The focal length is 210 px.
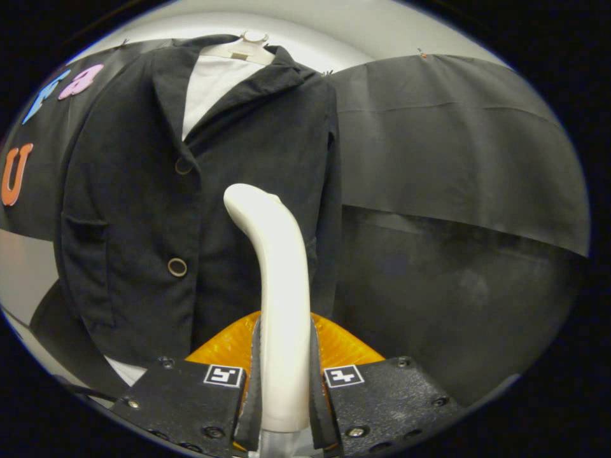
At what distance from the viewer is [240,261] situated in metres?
0.228

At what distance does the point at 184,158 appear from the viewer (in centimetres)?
16.8

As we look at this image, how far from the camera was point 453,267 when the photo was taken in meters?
0.376

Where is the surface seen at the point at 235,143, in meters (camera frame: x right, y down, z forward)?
(-0.078, -0.113, 0.206)

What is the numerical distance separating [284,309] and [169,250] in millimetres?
152

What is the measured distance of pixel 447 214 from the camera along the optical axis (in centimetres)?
38.9

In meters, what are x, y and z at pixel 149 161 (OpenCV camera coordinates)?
(-0.162, -0.083, 0.157)

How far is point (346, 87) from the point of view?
25.94 inches

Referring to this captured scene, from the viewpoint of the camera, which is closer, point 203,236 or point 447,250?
point 203,236

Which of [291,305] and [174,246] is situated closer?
[291,305]

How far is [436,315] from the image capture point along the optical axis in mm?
390

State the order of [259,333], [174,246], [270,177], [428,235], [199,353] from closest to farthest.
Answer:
1. [199,353]
2. [259,333]
3. [174,246]
4. [270,177]
5. [428,235]

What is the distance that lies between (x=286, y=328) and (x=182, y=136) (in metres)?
0.228

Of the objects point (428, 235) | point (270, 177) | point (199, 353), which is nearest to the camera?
point (199, 353)

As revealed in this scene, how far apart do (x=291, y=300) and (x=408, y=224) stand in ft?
1.502

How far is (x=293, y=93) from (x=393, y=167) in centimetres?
37.8

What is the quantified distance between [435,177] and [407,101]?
0.313m

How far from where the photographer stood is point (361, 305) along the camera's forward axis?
0.563 m

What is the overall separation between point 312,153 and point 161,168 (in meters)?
0.193

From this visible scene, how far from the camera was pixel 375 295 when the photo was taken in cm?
53.1

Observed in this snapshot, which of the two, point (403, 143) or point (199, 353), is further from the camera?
point (403, 143)

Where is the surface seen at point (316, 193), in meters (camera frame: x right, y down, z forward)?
(0.015, -0.055, 0.276)

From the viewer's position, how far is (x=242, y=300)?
0.234 metres
